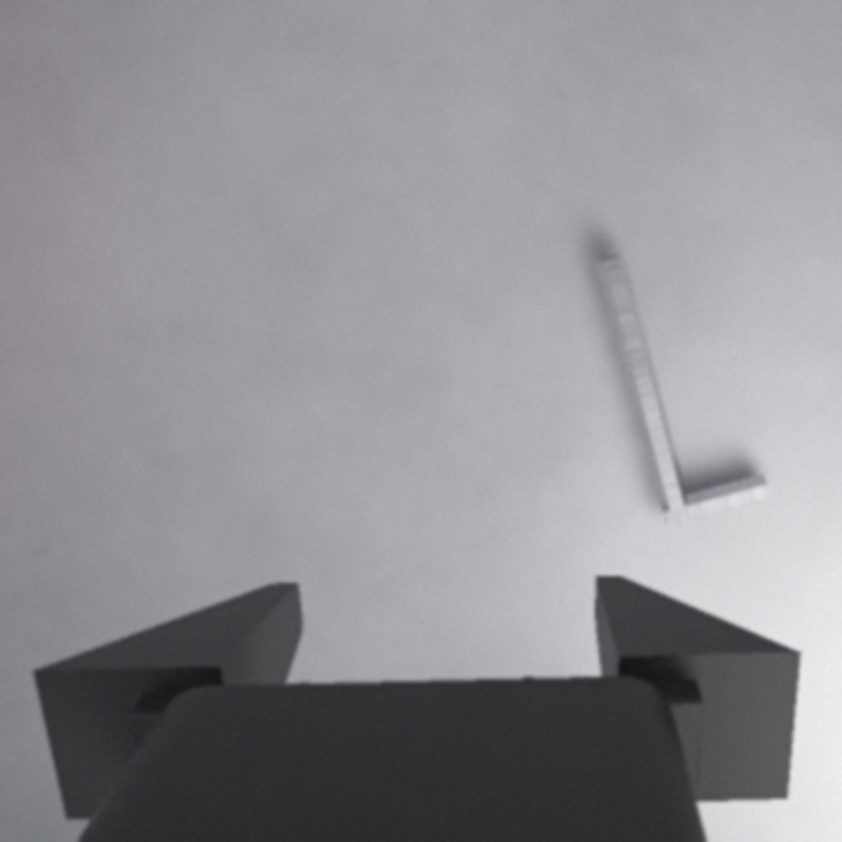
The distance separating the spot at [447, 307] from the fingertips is 106 mm.
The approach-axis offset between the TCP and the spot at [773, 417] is 93 mm.
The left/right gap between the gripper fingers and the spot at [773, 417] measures 96 mm right.
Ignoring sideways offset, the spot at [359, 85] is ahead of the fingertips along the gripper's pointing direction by 94 mm.
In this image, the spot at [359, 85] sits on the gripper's left.
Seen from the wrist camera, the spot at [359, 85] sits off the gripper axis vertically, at 110 mm up.
